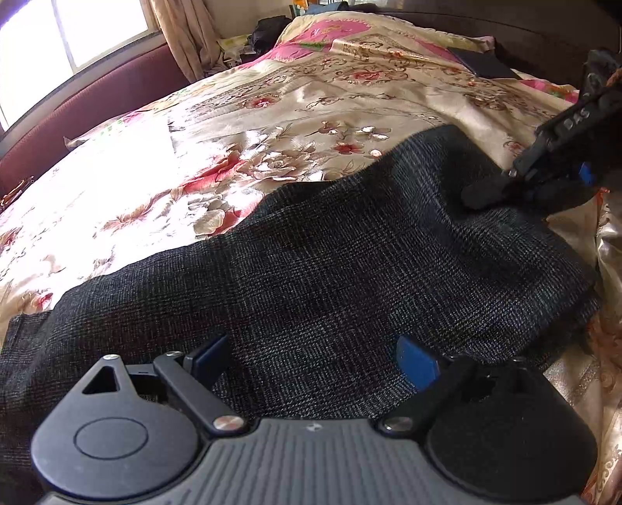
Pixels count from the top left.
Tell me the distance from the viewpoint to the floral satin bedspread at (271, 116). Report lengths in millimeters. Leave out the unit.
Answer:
456
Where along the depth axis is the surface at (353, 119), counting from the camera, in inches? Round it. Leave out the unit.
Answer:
15
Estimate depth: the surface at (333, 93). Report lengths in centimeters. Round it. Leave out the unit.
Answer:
51
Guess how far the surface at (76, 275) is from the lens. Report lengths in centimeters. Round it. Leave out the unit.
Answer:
25
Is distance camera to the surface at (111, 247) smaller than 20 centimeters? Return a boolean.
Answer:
false
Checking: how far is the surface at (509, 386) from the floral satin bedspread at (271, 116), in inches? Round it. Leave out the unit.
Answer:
19
